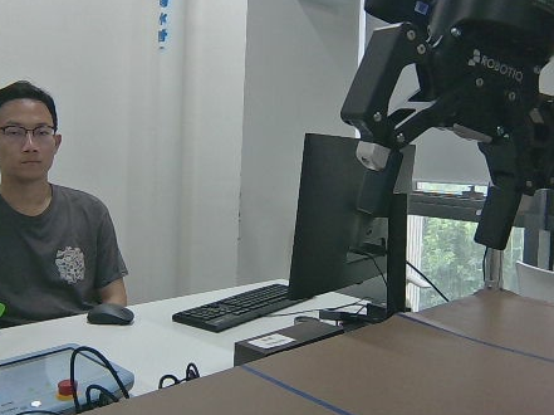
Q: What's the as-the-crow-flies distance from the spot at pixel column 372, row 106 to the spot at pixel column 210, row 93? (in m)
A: 2.32
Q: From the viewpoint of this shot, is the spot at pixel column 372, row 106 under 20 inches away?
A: yes
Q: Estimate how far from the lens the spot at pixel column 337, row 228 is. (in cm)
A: 118
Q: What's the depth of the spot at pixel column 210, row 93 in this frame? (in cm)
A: 256
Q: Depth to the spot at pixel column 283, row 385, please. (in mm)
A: 789
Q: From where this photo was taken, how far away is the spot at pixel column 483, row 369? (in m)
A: 0.88
